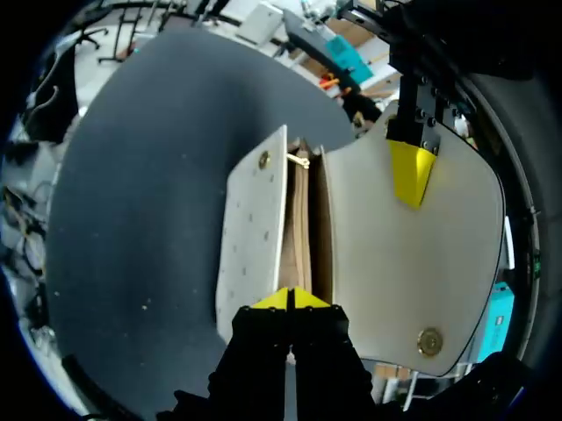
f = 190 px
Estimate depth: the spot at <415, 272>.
0.097 m
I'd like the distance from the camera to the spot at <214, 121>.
0.247 m
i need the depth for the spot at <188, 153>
0.211 m
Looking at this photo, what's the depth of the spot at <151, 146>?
0.176 m
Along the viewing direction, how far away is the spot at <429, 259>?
0.090 m
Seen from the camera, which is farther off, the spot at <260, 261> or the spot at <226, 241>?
the spot at <226, 241>
